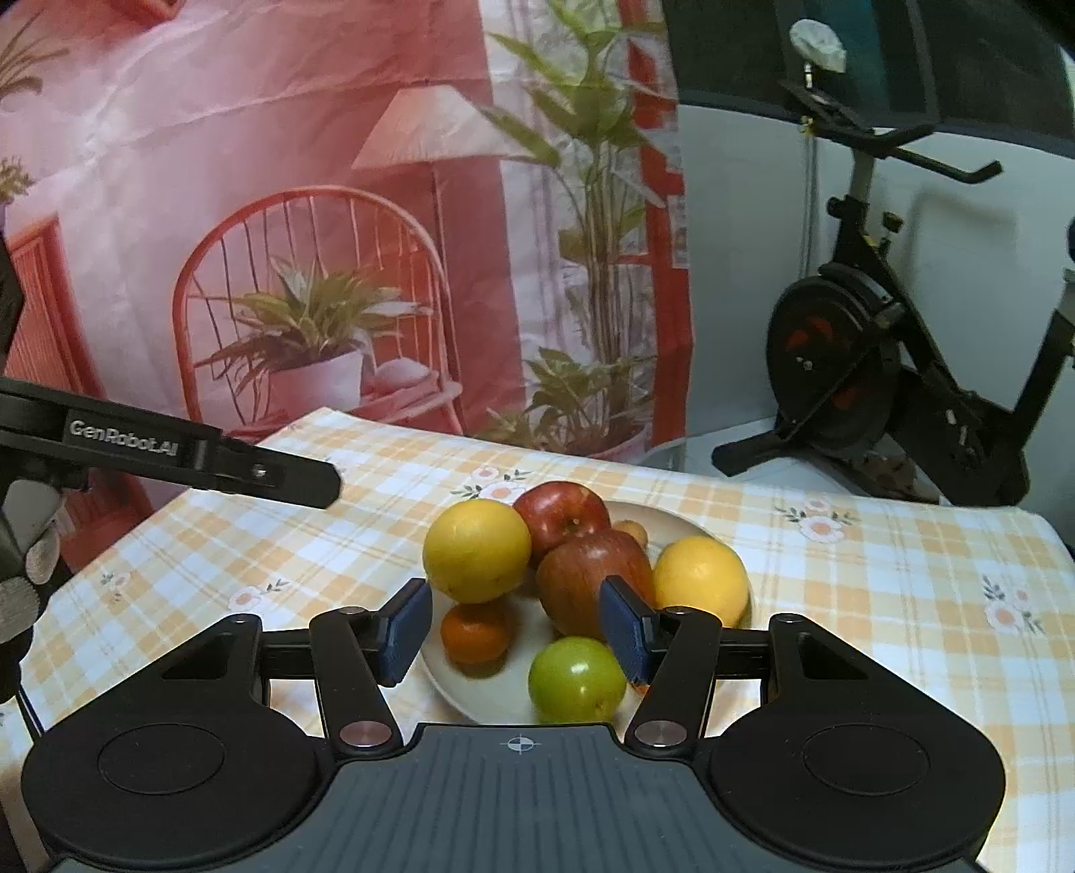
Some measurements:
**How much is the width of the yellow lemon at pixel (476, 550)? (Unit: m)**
About 0.06 m.

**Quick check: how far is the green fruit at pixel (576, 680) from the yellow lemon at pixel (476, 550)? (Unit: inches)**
About 3 in.

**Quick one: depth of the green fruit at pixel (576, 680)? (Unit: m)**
About 0.21 m.

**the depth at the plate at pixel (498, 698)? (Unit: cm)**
About 25 cm.

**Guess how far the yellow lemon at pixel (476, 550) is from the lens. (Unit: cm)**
About 26 cm.

